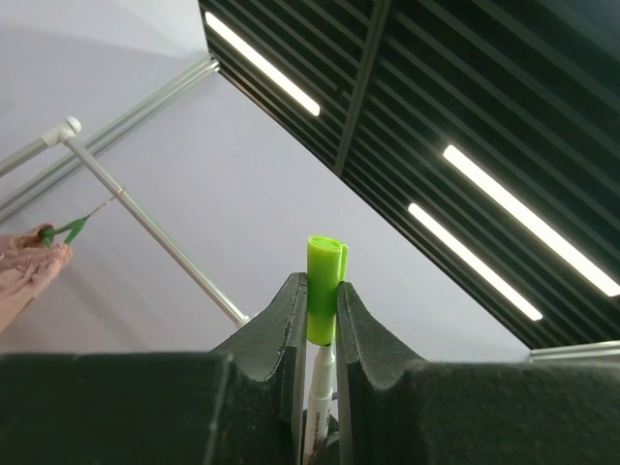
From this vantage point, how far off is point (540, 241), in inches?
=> ~87.3 in.
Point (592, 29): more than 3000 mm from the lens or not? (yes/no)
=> No.
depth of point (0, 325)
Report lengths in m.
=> ~0.468 m.
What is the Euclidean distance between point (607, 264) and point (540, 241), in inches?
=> ~13.3 in.
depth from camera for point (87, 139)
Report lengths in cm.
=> ~91.8 cm.
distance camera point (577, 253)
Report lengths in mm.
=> ~2062 mm.
